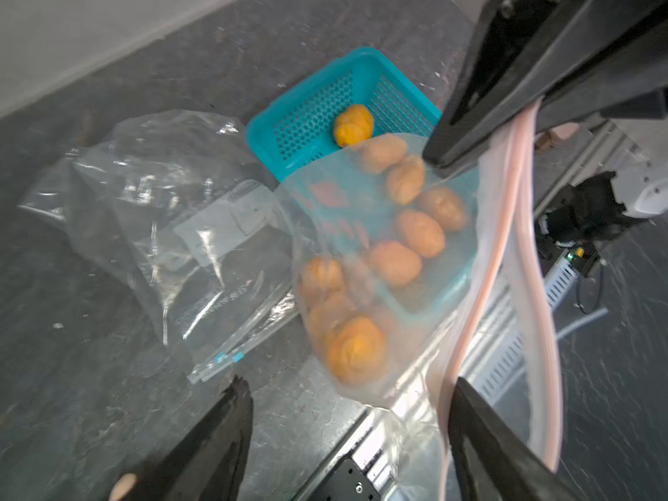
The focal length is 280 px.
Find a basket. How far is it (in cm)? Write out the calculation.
Pixel: (290, 134)
Endpoints: (247, 136), (415, 86)
Apparent size = sqrt((415 - 247)^2 + (136 - 86)^2) = 175 px
True size ≈ 27.1 cm
Distance = focal length * true size / apparent size = 280 * 27.1 / 175 = 43.4 cm
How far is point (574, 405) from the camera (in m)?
0.453
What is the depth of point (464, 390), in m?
0.088
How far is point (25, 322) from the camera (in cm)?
38.7
